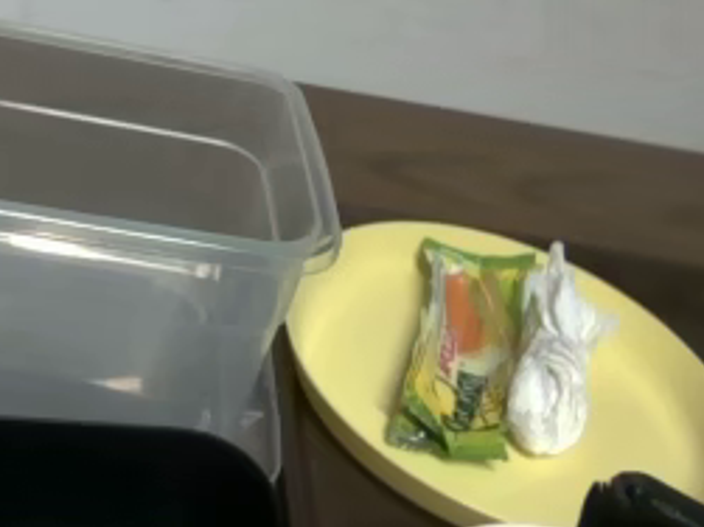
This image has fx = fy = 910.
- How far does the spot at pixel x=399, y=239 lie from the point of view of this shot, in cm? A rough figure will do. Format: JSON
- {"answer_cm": 45}
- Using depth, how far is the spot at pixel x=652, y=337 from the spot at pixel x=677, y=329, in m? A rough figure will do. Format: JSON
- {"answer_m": 0.06}
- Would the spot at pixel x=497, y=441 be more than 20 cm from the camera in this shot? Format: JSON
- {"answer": true}
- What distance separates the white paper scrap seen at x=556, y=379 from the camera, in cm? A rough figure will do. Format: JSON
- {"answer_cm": 38}
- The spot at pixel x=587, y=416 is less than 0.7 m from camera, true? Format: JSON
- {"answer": true}
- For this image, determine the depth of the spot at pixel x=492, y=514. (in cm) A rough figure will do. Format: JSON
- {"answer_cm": 34}
